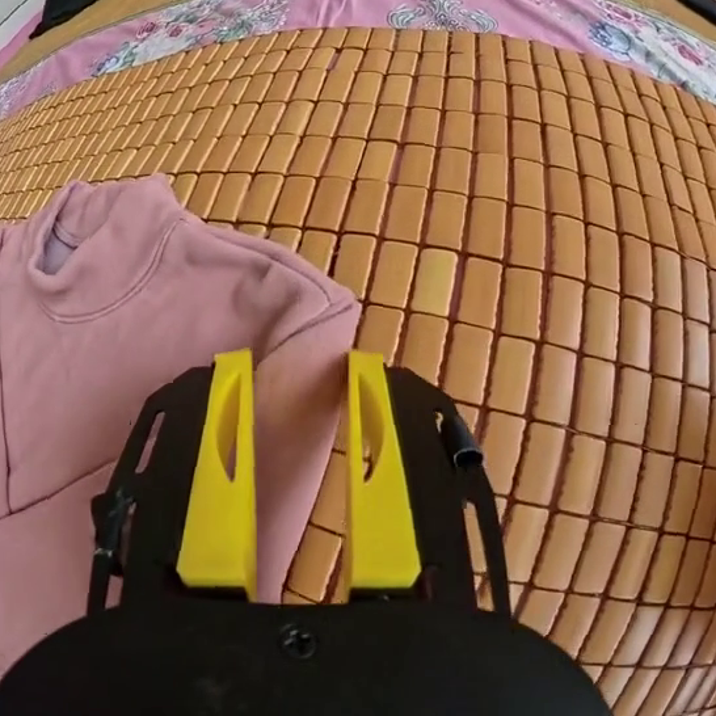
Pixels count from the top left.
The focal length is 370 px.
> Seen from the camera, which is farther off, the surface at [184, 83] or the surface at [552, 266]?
the surface at [184, 83]
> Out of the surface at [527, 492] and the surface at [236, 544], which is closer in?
the surface at [236, 544]
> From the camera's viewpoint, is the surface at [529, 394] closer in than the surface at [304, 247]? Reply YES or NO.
YES
